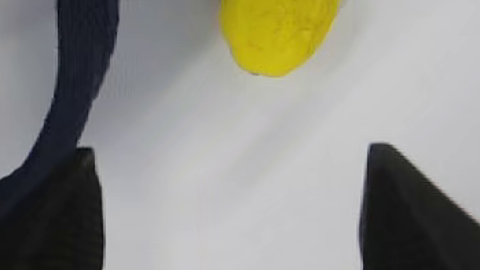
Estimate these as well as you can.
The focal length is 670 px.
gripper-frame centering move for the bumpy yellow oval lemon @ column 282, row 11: right by 26mm / down by 27mm
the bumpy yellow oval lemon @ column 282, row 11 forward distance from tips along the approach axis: 158mm
